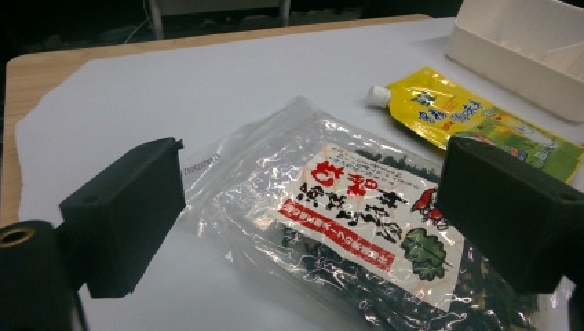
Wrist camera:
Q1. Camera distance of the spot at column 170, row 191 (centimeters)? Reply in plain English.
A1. From the viewpoint of this photo, the spot at column 170, row 191 is 8.3 cm away.

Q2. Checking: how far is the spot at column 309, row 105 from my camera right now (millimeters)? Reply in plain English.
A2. From the viewpoint of this photo, the spot at column 309, row 105 is 333 mm away.

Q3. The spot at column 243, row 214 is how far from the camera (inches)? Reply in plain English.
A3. The spot at column 243, row 214 has a depth from the camera of 8.6 in.

